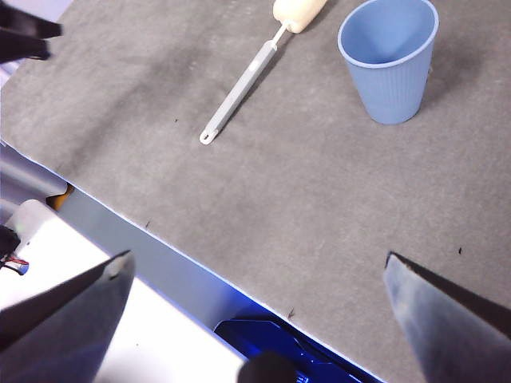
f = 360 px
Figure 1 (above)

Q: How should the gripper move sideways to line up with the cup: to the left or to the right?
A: right
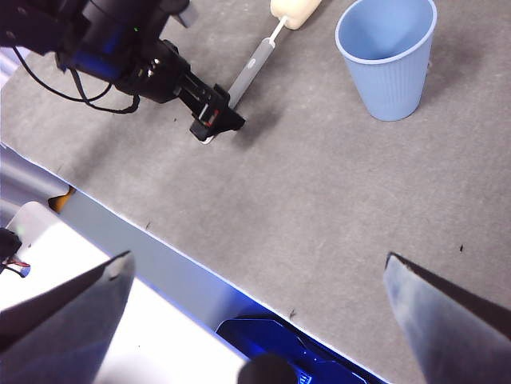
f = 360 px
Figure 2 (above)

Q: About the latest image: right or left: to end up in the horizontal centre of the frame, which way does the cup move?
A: left
